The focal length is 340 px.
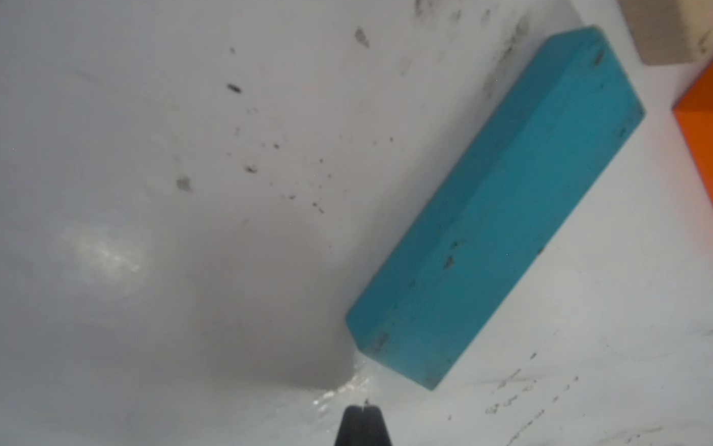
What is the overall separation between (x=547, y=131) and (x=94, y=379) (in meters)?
0.120

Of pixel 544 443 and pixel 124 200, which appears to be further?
pixel 544 443

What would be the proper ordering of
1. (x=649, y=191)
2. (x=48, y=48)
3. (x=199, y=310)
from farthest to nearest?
(x=649, y=191), (x=199, y=310), (x=48, y=48)

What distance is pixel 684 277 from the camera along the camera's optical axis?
13.3 cm

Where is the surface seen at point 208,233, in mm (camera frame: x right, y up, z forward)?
(-34, -2, 79)

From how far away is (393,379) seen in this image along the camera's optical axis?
4.22 inches

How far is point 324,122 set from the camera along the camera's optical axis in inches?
3.12

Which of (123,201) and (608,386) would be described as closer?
(123,201)

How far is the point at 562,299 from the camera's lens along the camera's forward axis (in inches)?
4.60

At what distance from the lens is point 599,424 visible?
14.6cm

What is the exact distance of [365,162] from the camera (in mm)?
84

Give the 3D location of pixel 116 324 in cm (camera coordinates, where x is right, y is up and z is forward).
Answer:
(-5.5, -2.2, 7.9)

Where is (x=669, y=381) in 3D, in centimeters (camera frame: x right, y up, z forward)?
(14.4, -6.8, 15.2)

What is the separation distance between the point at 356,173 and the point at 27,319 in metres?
0.078

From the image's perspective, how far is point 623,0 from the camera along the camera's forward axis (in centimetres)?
9.0

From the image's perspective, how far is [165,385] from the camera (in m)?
0.087

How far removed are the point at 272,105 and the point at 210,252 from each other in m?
0.034

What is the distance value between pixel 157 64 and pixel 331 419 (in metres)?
0.098

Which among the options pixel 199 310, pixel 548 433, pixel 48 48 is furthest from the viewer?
pixel 548 433

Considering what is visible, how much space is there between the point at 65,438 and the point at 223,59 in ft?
0.302

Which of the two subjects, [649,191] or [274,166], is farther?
[649,191]

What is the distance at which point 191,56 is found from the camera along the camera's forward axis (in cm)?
6.9

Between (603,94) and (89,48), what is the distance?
0.357 ft
